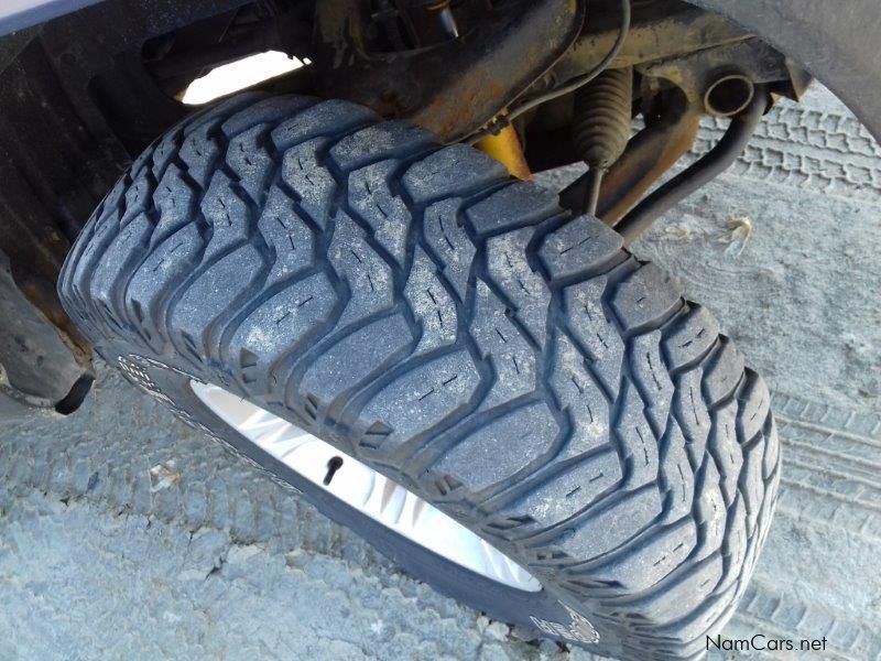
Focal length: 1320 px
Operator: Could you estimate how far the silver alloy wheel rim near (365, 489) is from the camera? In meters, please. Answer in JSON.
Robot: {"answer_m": 1.286}
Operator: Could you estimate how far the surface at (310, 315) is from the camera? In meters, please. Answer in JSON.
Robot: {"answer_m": 0.940}
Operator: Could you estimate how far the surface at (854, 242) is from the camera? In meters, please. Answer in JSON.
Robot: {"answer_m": 1.515}
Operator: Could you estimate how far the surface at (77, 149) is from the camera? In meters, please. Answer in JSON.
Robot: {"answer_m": 1.168}
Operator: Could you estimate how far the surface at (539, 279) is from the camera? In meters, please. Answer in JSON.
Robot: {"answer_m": 0.944}
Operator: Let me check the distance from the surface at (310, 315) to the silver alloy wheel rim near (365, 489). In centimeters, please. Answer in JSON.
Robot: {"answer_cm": 38.5}
